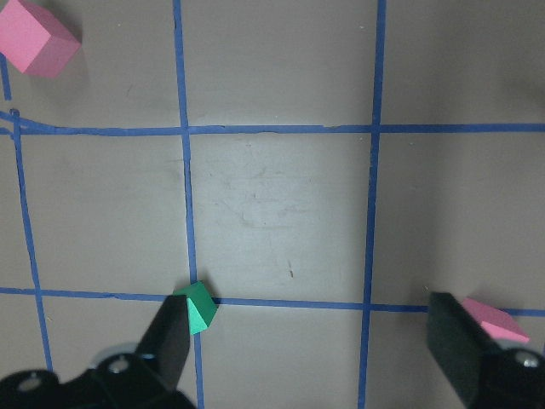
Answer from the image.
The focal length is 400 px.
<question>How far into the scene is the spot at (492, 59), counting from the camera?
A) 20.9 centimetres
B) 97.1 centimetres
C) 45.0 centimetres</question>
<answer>C</answer>
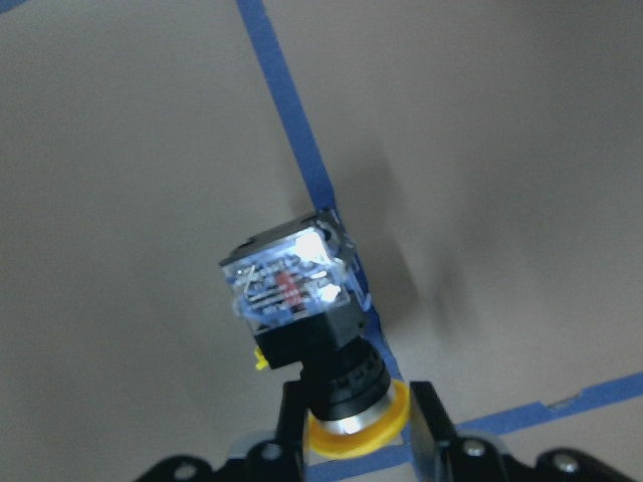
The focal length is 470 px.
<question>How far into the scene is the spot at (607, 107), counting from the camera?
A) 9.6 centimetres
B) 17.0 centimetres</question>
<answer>B</answer>
